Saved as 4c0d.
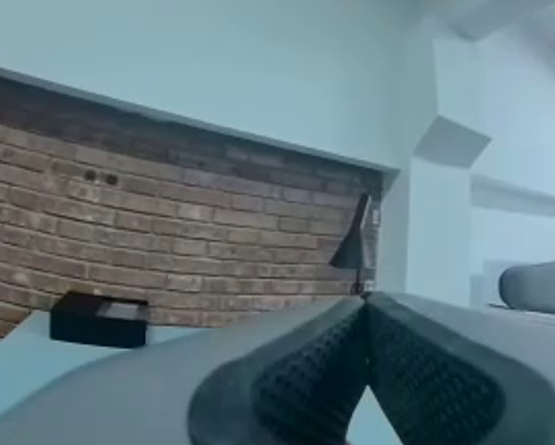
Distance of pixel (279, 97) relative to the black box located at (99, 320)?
87.0 centimetres

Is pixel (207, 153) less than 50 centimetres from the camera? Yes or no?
No

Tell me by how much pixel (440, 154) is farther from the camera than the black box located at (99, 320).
39.7 centimetres

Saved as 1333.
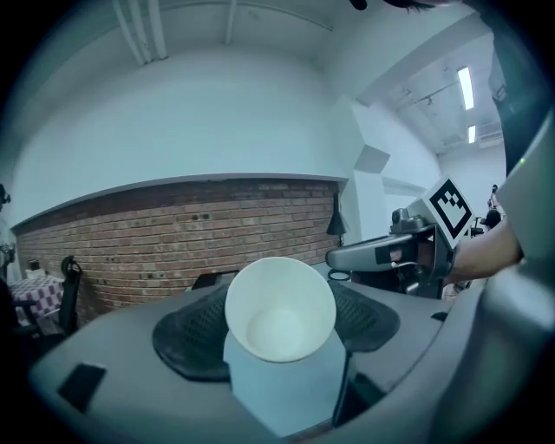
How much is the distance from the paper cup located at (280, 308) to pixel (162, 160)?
91.8 centimetres

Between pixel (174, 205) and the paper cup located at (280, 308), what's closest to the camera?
The paper cup located at (280, 308)

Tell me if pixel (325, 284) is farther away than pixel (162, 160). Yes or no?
No

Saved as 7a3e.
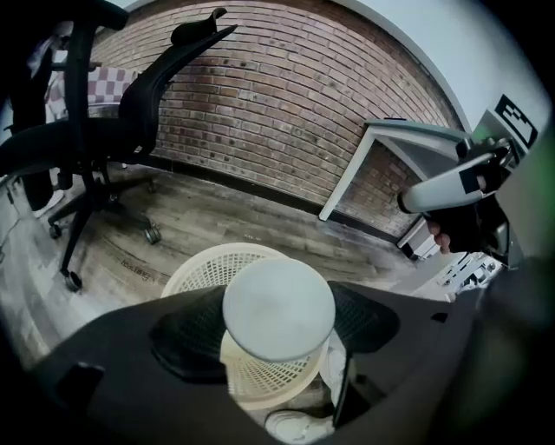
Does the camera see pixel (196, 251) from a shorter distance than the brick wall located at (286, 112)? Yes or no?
Yes

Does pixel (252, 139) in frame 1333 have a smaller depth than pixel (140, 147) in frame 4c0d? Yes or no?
Yes

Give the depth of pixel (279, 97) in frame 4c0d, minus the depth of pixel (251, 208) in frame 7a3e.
24.6 centimetres

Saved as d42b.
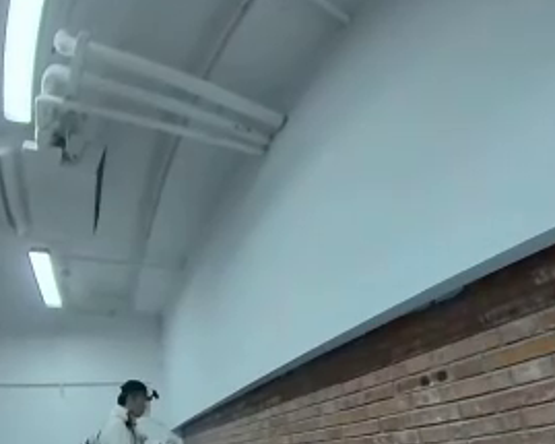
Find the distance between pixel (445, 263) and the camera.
71.7 centimetres

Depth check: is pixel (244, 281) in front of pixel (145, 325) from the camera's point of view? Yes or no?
Yes

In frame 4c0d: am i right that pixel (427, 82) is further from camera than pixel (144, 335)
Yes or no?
Yes

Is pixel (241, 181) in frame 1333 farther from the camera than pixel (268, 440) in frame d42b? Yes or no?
No

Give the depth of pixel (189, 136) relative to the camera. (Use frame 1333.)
61.1 centimetres

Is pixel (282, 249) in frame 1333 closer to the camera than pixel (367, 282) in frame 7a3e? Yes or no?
No

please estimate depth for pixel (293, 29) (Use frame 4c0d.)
104.7 centimetres

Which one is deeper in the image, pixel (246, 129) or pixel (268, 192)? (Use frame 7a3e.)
Pixel (268, 192)

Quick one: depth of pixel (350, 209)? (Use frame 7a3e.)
98.4 centimetres

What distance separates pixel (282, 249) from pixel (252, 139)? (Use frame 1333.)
75.3 centimetres

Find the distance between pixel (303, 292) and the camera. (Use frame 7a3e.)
7.5 centimetres

